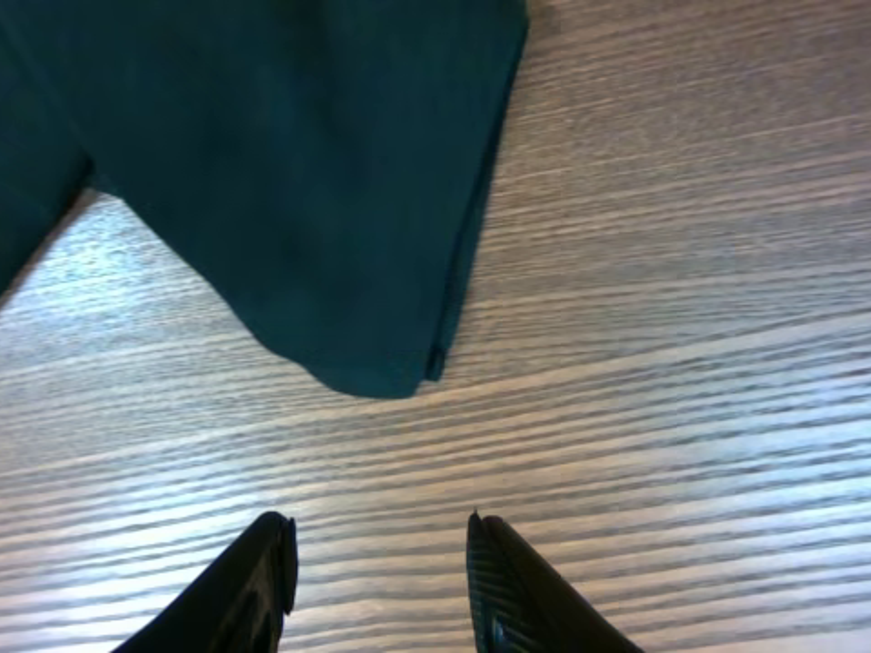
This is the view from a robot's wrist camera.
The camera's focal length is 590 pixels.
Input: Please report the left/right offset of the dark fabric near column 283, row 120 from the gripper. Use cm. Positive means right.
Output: -2.9
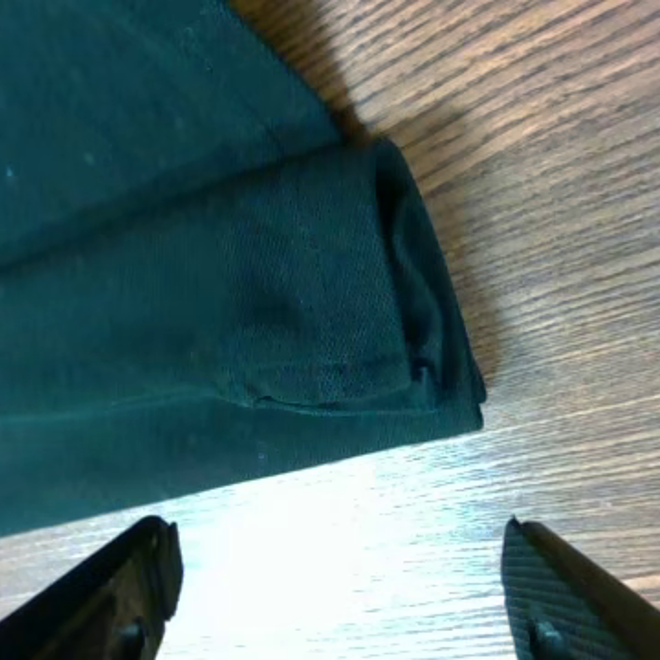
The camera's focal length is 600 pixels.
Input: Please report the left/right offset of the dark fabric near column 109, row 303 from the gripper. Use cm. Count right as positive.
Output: -6.7
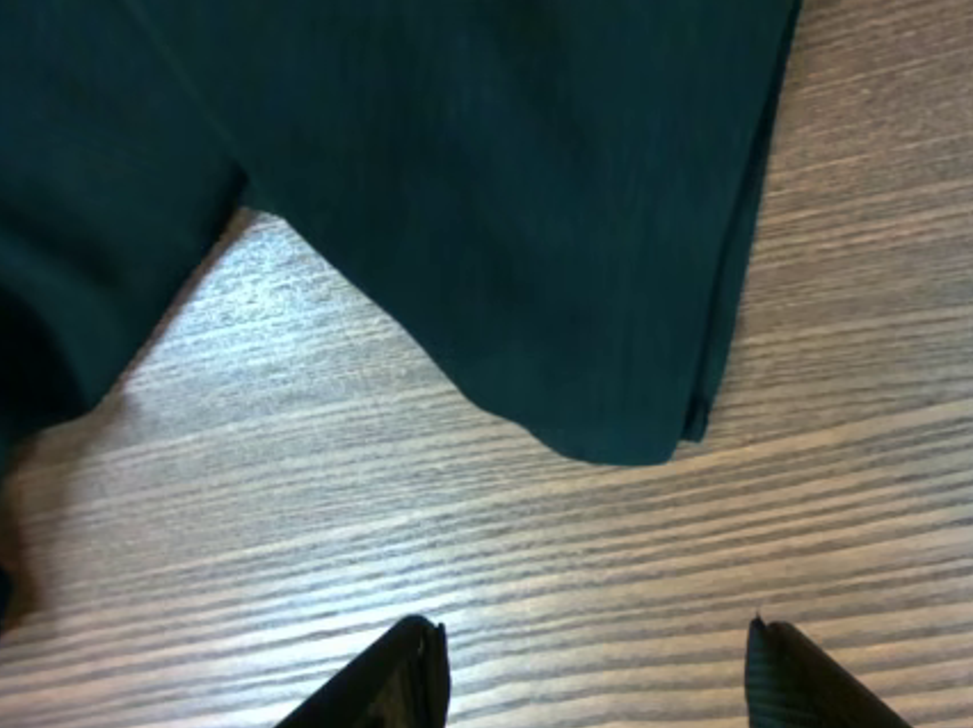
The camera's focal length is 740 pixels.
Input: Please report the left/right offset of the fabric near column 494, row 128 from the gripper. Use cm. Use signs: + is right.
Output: -2.3
